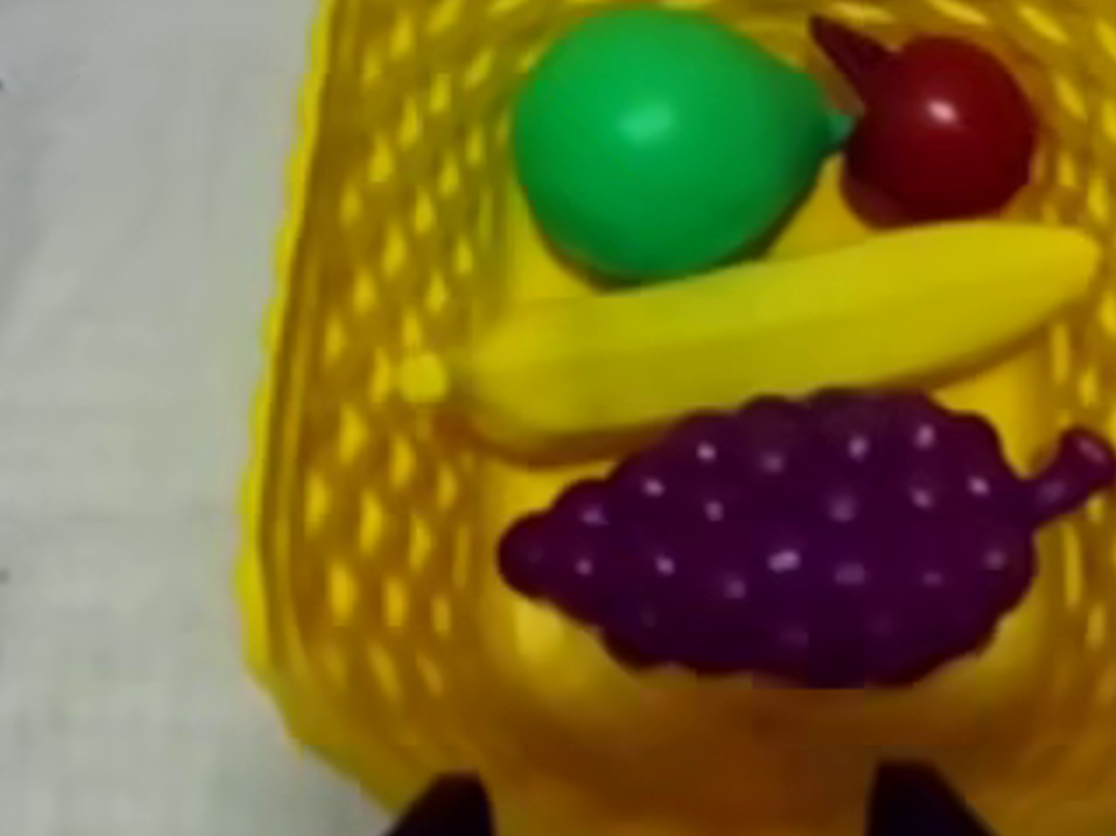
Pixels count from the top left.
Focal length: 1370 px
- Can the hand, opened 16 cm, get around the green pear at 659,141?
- yes
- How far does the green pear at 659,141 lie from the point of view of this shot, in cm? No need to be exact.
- Somewhere near 29 cm.
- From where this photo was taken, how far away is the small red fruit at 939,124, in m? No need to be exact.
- Estimated at 0.31 m.
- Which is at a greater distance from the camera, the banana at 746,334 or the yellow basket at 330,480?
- The banana is further.
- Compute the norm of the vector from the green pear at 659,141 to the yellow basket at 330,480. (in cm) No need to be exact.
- Straight line: 11 cm.
